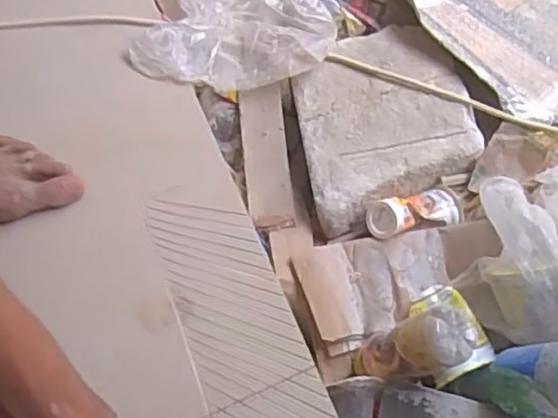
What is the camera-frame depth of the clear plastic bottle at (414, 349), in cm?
57.8
